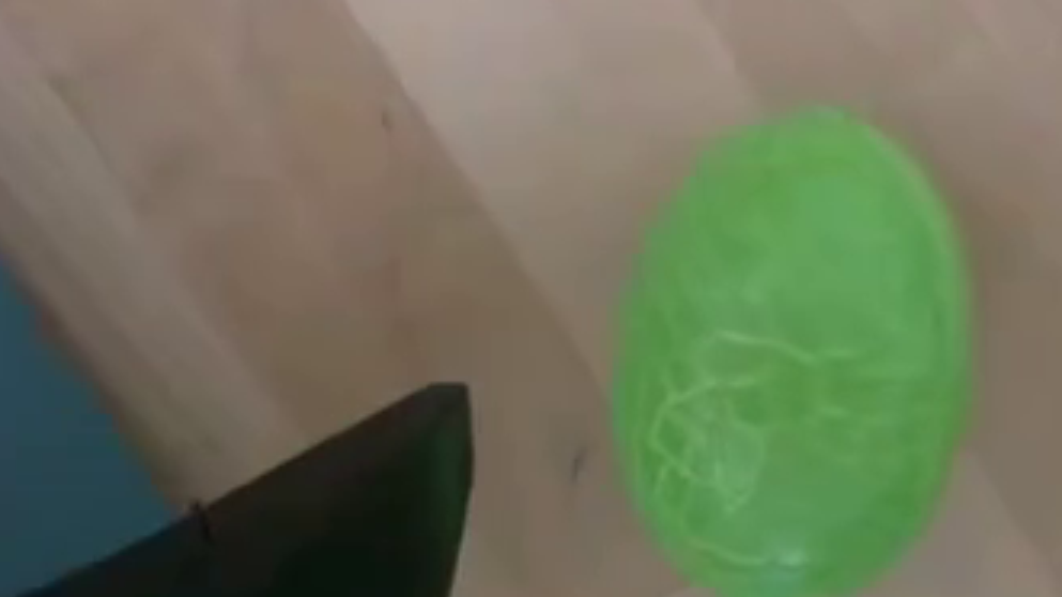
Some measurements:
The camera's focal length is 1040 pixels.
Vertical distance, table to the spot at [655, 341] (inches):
1.6
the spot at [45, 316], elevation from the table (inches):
0.0
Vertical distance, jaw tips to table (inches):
2.4
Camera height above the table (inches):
6.5
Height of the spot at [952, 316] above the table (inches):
1.5
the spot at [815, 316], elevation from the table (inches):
1.7
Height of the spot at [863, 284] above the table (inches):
1.6
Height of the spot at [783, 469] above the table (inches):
1.9
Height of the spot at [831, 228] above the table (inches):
1.5
